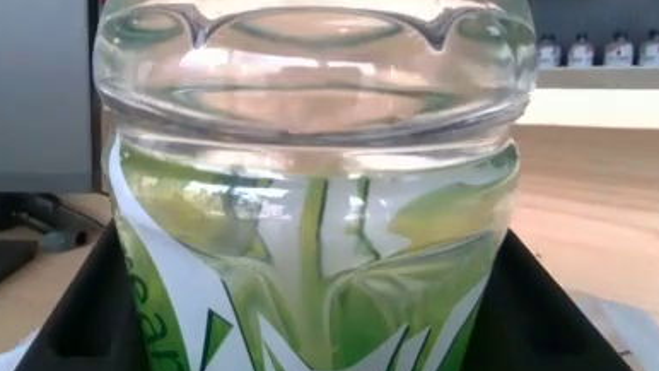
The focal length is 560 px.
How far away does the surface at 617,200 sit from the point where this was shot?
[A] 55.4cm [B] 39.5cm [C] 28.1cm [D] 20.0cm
[B]
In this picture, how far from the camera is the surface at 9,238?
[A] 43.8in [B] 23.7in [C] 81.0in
[B]
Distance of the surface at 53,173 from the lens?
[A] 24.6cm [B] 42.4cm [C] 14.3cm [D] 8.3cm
[B]
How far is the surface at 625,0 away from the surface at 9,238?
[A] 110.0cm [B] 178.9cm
[B]
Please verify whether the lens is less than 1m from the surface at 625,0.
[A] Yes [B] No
[B]
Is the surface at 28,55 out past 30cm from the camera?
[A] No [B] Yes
[B]
